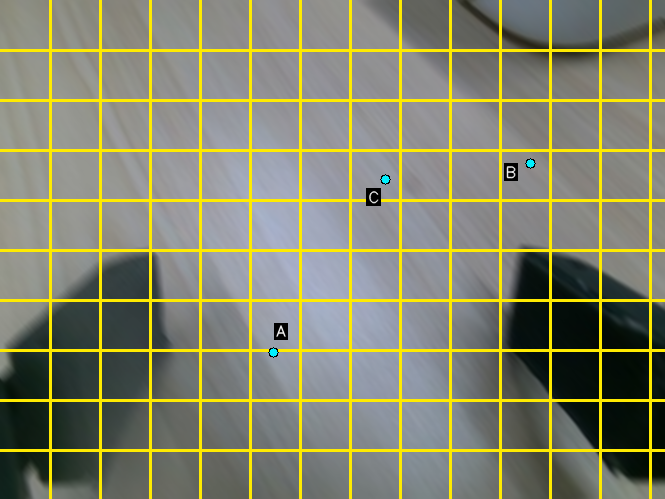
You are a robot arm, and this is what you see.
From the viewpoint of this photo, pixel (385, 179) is 12.6 centimeters away.
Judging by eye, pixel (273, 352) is 10.1 centimeters from the camera.
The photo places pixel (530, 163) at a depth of 13.1 centimeters.
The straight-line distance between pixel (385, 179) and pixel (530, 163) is 4.2 centimeters.
